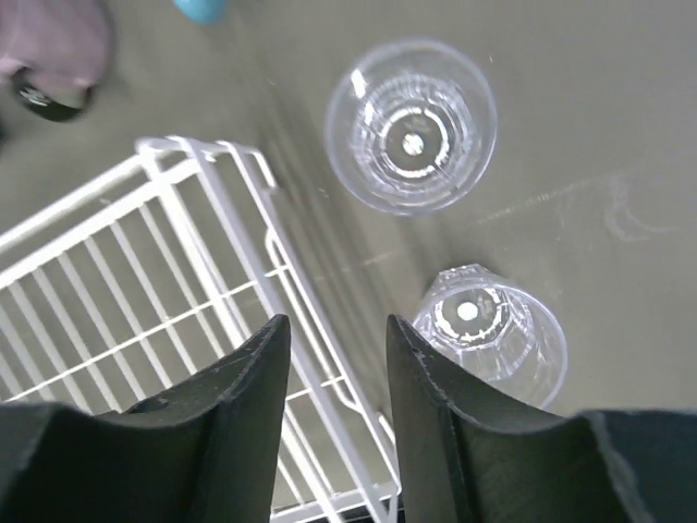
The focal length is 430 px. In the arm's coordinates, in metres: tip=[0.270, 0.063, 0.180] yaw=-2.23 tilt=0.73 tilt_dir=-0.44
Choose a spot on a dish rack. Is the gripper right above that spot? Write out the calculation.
Dish rack: pixel (138, 278)
Going straight down, the gripper lands at: (385, 257)
Gap right in the image ≈ -0.203 m
Gap up in the image ≈ -0.025 m
Image right, in the arm's axes = (cos(yaw), sin(yaw)) = (cos(-2.23), sin(-2.23)) = (-0.612, -0.790)
Image up, in the arm's axes = (-sin(yaw), cos(yaw)) = (0.790, -0.612)
Move = gap right · image right + gap up · image up = -0.203 · (-0.612, -0.790) + (-0.025) · (0.790, -0.612) = (0.104, 0.176) m
New position = tip + move = (0.270, 0.063) + (0.104, 0.176) = (0.374, 0.239) m
Distance to move = √(0.104² + 0.176²) = 0.204 m
Lined up (within 0.02 m)? 0.204 ≥ 0.02, so no
